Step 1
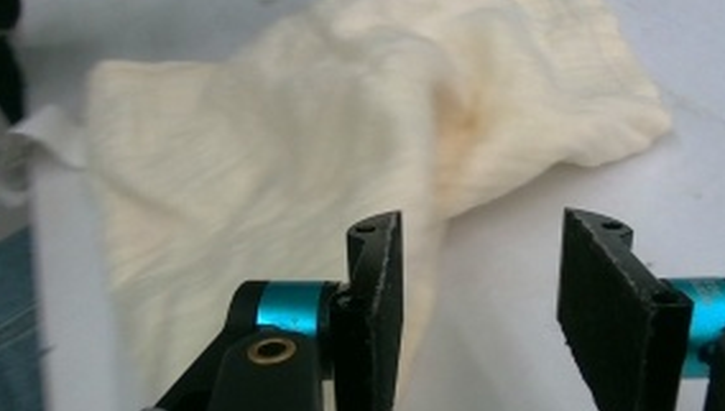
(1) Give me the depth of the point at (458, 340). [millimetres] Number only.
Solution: 172
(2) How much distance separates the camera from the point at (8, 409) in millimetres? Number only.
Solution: 322
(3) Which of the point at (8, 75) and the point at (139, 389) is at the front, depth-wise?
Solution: point at (139, 389)
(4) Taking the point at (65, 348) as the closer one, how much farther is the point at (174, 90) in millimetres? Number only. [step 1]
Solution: 63
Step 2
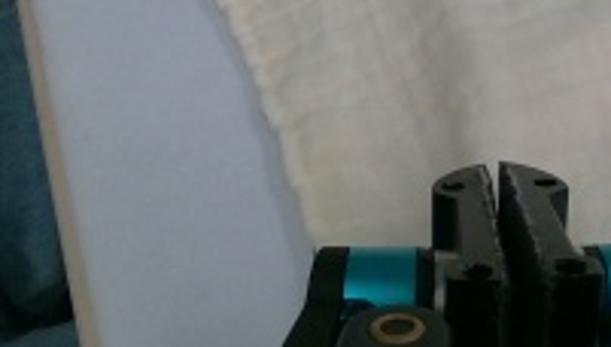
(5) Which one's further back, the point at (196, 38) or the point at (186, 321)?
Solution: point at (196, 38)
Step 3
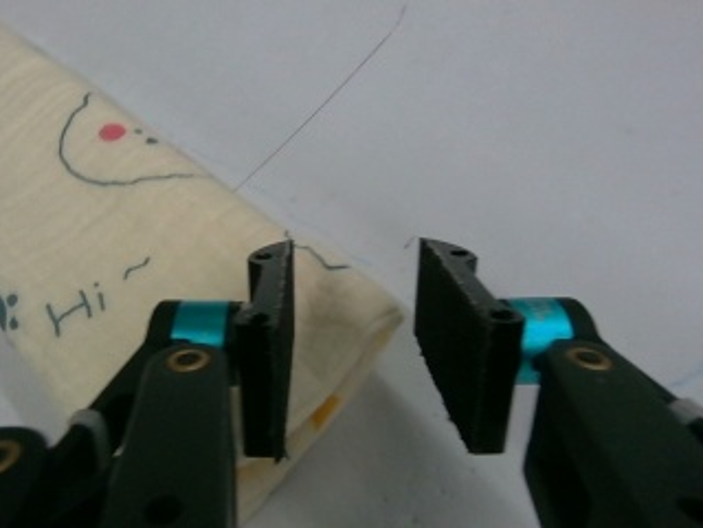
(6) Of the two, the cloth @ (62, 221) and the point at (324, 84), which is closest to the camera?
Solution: cloth @ (62, 221)
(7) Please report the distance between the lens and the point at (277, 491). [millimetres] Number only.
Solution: 110
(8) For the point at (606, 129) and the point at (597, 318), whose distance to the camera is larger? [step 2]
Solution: point at (606, 129)
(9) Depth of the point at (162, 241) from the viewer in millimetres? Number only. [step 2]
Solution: 135
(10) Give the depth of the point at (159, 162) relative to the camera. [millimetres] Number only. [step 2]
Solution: 144
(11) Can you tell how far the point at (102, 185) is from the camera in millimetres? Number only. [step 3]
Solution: 126
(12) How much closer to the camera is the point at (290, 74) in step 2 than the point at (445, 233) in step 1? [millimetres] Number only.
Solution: 54
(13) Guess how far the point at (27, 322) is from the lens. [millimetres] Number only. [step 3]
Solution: 104
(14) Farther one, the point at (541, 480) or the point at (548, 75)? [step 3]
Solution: point at (548, 75)
